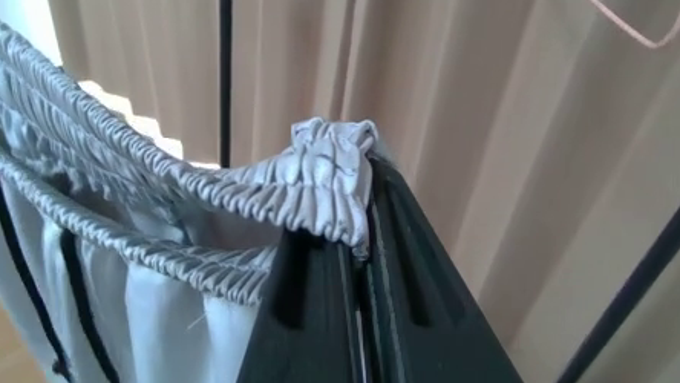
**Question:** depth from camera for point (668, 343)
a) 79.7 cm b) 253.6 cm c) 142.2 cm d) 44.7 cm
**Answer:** a)

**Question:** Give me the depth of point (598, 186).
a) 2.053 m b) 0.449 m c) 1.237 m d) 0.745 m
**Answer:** d)

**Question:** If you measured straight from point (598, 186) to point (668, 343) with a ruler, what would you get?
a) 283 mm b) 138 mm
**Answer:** a)

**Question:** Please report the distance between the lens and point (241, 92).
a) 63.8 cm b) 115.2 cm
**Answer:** b)

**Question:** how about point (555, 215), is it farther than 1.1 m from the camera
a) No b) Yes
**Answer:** a)

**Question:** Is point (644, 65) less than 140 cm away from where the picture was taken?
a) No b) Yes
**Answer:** b)

